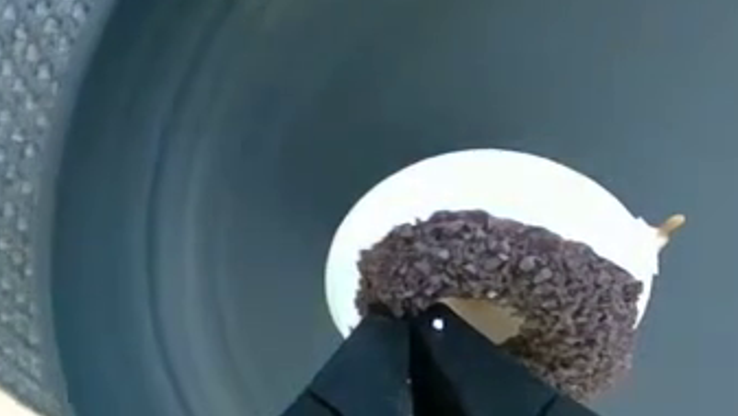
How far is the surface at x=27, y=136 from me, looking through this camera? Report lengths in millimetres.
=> 124
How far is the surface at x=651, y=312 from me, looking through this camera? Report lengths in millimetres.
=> 150
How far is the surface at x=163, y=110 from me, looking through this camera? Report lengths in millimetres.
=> 108
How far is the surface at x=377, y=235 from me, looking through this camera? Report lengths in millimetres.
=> 105
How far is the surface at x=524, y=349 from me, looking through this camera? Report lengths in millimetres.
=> 109
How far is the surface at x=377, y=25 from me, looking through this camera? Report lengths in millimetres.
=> 120
